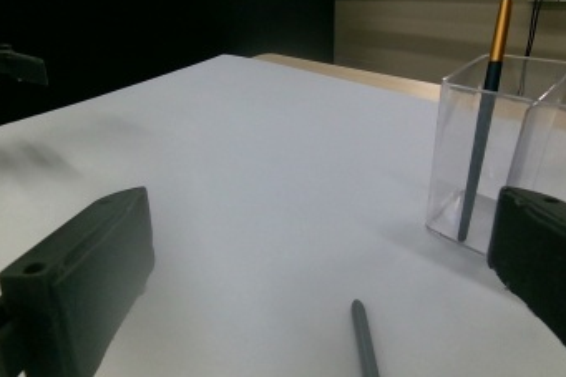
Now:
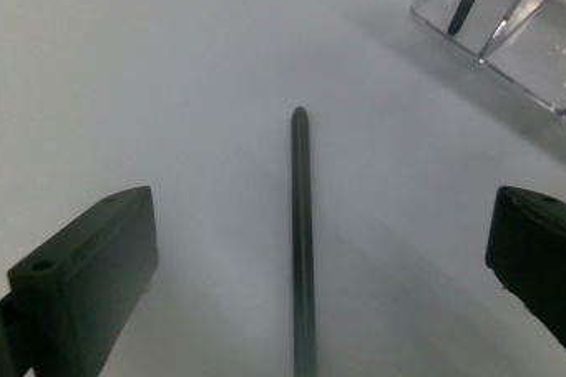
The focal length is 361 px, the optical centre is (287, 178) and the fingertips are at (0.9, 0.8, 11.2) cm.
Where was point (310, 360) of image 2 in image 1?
out of view
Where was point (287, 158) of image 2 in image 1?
[352, 340]
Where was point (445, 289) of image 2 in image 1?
out of view
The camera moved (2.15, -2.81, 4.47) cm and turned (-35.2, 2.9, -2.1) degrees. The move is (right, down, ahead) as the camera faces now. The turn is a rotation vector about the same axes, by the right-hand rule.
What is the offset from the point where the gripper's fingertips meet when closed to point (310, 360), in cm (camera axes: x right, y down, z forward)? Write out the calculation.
In image 1: out of view, so can't triangulate
Depth ≈ 12.1 cm
Right of the camera = (x - centre x) * depth / focal length = (310 - 287) * 12.1 / 361 = 0.8 cm
Down from the camera = (y - centre y) * depth / focal length = (360 - 178) * 12.1 / 361 = 6.1 cm
From the fingertips = (right, down, depth) - fingertips = (0.8, 6.1, 12.1) - (0.9, 0.8, 11.2) = (-0.1, 5.3, 0.9) cm
Between the fingers? no
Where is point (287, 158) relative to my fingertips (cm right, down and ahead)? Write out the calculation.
In image 1: (352, 340)
Lens distortion: small
With the camera's turn undone = (352, 340) rotated by (35.2, -2.9, 2.1) degrees = (327, 109)
Parallax in y = 109 - 158 = -49 px
Pixels from centre = 109 - 178 = -69 px
Depth = (focal length * move down - pixels from centre * move ahead) / parallax = (361 * (-2.81) - (-69) * 4.47) / (-49) = (-1014.41 - (-308.43)) / (-49) = -705.98 / (-49) = 14.4 cm
Right of the camera = (x - centre x) * depth / focal length = (287 - 287) * 14.4 / 361 = 0.0 cm
Down from the camera = (y - centre y) * depth / focal length = (158 - 178) * 14.4 / 361 = -0.8 cm
From the fingertips = (right, down, depth) - fingertips = (0.0, -0.8, 14.4) - (0.9, 0.8, 11.2) = (-0.9, -1.6, 3.2) cm
Between the fingers? no
